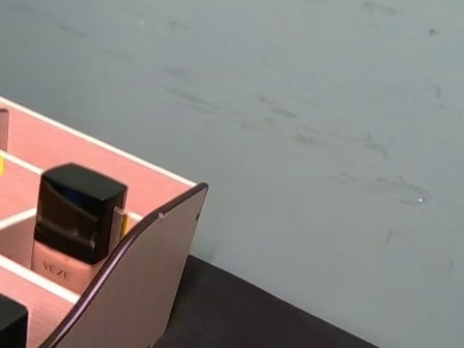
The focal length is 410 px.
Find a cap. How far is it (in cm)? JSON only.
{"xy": [80, 200], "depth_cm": 20.3}
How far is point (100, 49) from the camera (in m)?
0.42
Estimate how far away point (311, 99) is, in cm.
37.7
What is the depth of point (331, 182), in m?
0.40
